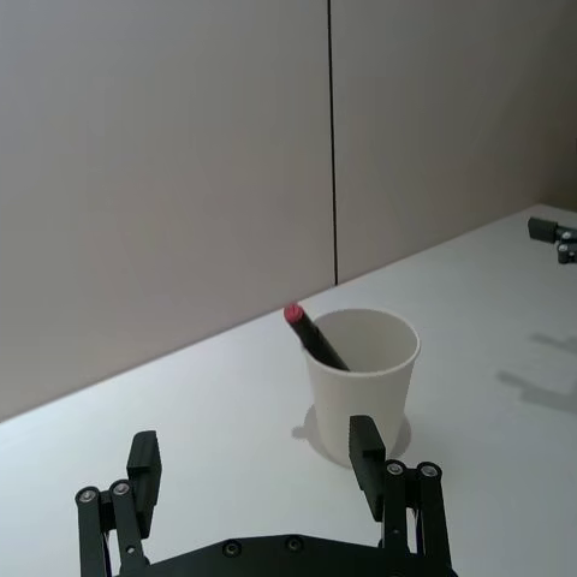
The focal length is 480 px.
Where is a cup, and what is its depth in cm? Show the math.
Position in the image: (378, 343)
Edge pixels: (335, 459), (372, 308)
Size in the image = √((372 − 335)² + (459 − 308)²) = 155 px
Actual size ≈ 13.2 cm
Depth = focal length × actual size / size in the image = 480 × 13.2 / 155 = 40.9 cm
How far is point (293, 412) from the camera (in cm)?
47.2
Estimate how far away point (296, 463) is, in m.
0.420
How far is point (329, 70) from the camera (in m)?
0.513
